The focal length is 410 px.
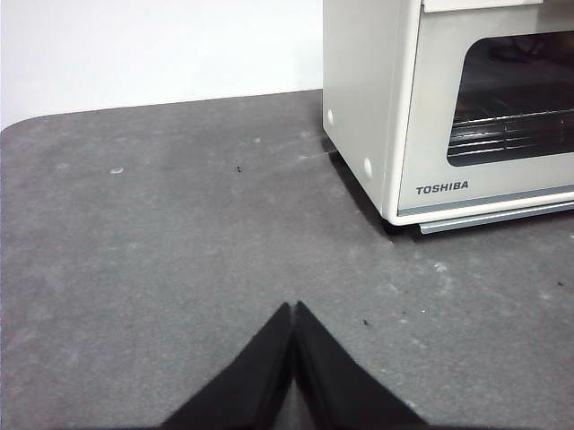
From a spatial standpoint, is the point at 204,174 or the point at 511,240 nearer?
the point at 511,240

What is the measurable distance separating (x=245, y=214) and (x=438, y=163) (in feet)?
0.60

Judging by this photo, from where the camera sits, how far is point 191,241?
0.36m

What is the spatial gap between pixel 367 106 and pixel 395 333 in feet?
0.56

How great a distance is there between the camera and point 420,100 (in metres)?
0.26

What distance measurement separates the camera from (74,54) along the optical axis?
62.8 cm

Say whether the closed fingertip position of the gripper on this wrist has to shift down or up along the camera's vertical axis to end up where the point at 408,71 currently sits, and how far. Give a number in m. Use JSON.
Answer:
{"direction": "up", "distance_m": 0.118}

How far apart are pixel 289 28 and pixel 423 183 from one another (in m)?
0.47

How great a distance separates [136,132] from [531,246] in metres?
0.51

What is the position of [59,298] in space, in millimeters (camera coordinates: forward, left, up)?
(306, 175, -62)

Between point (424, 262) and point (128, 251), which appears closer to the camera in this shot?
point (424, 262)

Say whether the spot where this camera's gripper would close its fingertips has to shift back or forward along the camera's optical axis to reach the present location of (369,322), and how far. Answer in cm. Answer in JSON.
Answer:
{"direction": "forward", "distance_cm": 15.0}

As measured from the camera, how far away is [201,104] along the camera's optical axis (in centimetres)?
68.2

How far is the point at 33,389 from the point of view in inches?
9.56

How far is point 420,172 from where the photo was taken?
0.965ft

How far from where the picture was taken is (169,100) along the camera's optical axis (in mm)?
692

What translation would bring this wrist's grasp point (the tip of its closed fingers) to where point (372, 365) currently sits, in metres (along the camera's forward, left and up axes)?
(0.122, -0.046, -0.061)

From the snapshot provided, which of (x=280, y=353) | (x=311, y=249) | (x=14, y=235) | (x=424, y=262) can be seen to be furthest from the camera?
(x=14, y=235)

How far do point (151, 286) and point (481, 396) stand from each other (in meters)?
0.23

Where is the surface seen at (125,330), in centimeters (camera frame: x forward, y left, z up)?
(27.8, 11.5, -7.8)

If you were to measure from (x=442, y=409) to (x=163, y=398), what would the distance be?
0.15 m

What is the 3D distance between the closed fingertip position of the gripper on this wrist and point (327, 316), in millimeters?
162

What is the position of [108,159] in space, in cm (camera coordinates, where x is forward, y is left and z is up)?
(51.5, 23.3, 7.1)

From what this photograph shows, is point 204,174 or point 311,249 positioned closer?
point 311,249

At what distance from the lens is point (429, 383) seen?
233 mm

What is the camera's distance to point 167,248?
352mm

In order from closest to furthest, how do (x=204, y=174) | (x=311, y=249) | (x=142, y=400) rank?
(x=142, y=400), (x=311, y=249), (x=204, y=174)
